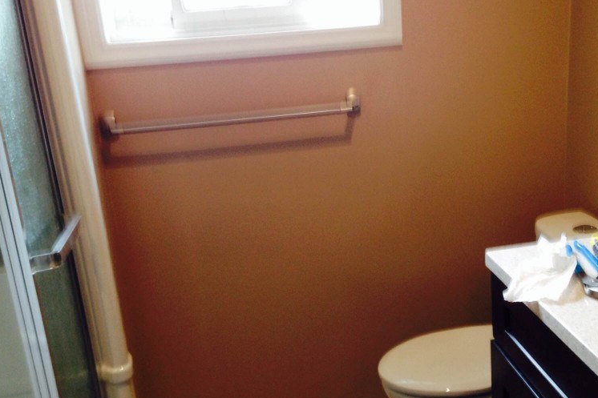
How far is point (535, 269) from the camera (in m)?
1.33
